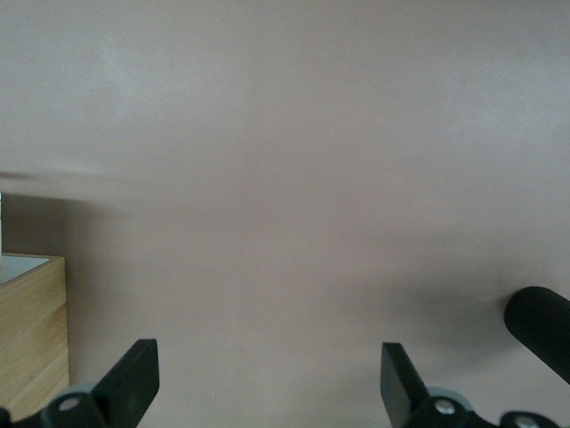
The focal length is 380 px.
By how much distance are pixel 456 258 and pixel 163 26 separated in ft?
1.78

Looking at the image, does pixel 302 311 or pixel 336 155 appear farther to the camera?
pixel 302 311

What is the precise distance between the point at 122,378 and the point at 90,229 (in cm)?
51.5

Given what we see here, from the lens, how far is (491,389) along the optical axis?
62.2 cm

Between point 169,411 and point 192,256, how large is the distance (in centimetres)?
27.8

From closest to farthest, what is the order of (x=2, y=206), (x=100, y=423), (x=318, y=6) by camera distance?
1. (x=100, y=423)
2. (x=318, y=6)
3. (x=2, y=206)

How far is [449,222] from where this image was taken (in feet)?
1.86

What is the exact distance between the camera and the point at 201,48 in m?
0.52

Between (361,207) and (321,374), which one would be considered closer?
(361,207)

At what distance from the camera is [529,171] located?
1.799 ft

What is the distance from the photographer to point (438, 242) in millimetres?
573

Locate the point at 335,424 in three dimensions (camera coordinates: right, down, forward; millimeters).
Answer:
(85, 357, 640)

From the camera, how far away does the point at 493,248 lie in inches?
22.58

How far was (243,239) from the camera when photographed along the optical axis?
22.68 inches

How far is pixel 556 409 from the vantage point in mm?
628

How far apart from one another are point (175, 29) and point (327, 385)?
1.926ft

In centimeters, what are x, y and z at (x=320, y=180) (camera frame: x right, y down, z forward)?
(5.2, -5.0, 55.6)
